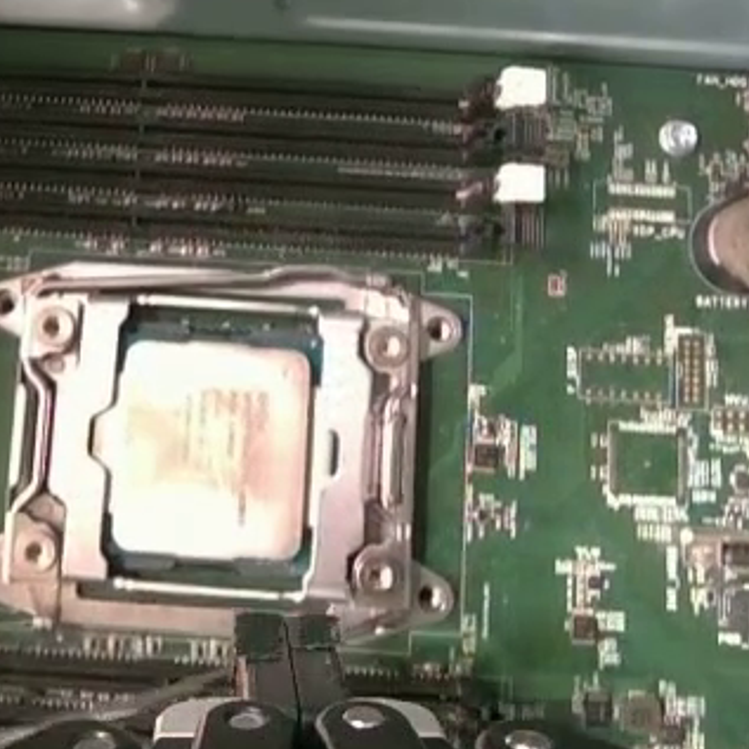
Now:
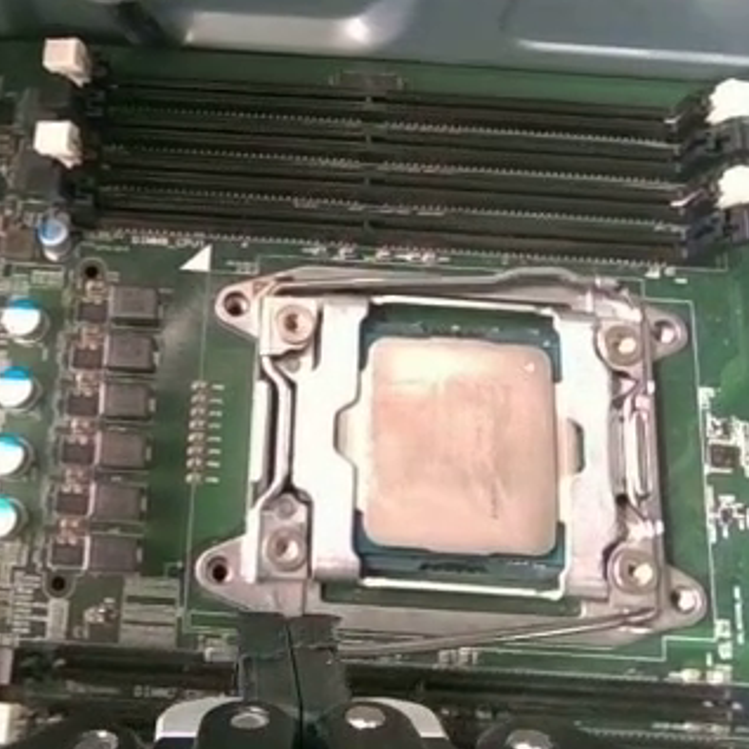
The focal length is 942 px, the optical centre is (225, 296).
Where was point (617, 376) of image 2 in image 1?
[380, 379]
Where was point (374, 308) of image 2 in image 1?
[137, 309]
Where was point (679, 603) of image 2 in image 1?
[429, 600]
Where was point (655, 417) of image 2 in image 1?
[416, 419]
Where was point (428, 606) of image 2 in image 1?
[180, 603]
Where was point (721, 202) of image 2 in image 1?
[496, 198]
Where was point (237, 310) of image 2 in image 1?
[6, 307]
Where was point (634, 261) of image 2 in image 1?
[416, 253]
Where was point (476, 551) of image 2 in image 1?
[221, 556]
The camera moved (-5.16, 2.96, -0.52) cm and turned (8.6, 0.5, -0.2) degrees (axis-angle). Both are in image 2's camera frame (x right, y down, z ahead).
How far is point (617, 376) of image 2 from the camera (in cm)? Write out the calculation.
Match in image 1: (380, 379)
Lens distortion: small
With the camera's turn undone = (380, 379) rotated by (-8.6, -0.5, 0.2) degrees = (375, 525)
Parallax in x = 375 - 617 = -242 px
Pixels from centre = 375 - 225 = 150 px
Depth = (focal length * move right - pixels from centre * move ahead) / parallax = (942 * (-5.16) - 150 * (-0.52)) / (-242) = (-4860.72 - (-78)) / (-242) = -4782.72 / (-242) = 19.8 cm
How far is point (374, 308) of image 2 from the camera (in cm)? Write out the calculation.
Match in image 1: (137, 309)
Lens distortion: small
With the camera's turn undone = (137, 309) rotated by (-8.6, -0.5, 0.2) degrees = (127, 452)
Parallax in x = 127 - 374 = -247 px
Pixels from centre = 127 - 225 = -98 px
Depth = (focal length * move right - pixels from centre * move ahead) / parallax = (942 * (-5.16) - (-98) * (-0.52)) / (-247) = (-4860.72 - 50.96) / (-247) = -4911.68 / (-247) = 19.9 cm
